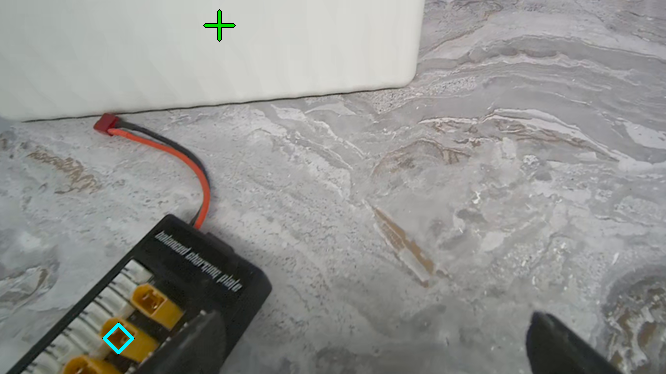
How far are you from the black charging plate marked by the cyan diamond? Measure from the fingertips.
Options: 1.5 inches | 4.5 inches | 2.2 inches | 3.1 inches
4.5 inches
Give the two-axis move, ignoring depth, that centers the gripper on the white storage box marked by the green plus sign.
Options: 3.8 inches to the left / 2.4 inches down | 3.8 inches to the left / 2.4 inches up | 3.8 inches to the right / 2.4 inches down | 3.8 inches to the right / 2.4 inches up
3.8 inches to the left / 2.4 inches up
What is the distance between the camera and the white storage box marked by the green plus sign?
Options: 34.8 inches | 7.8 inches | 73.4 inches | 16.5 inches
7.8 inches
